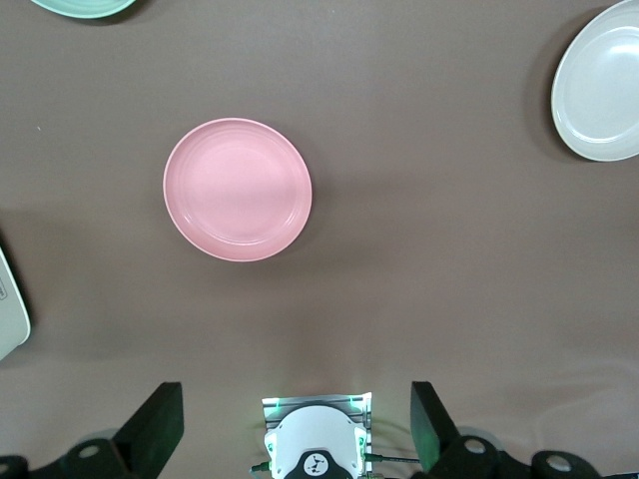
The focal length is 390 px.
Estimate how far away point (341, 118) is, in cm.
51.2
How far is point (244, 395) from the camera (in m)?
0.675
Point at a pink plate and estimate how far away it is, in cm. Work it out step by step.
Pixel: (238, 197)
Endpoints: (164, 190), (311, 190)
Size in pixels = 311 − 164 = 147 px
Real size ≈ 19.6 cm
Depth = focal length × real size ÷ size in pixels = 390 × 19.6 ÷ 147 = 52.0 cm
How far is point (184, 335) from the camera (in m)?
0.623
